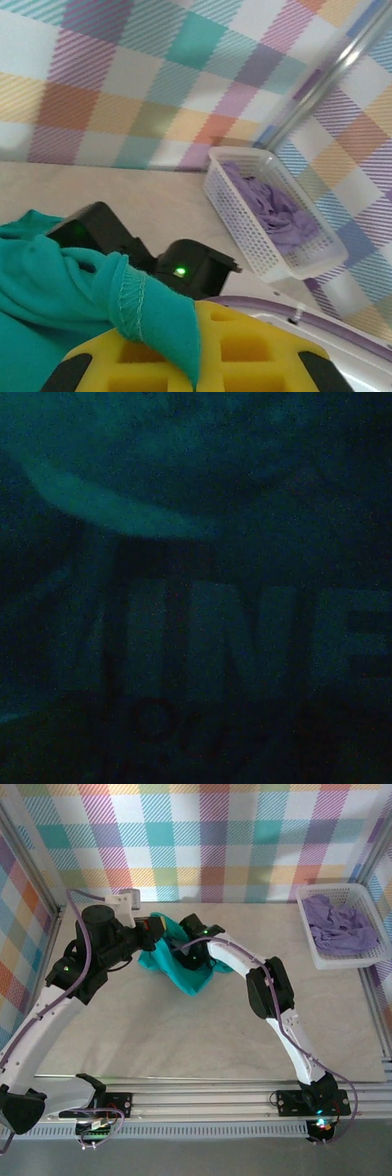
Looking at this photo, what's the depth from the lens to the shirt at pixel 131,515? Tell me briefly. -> Approximately 0.091 metres.
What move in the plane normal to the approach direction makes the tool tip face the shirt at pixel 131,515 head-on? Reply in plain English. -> 0.017 metres left and 0.051 metres up to line up with the shirt at pixel 131,515.
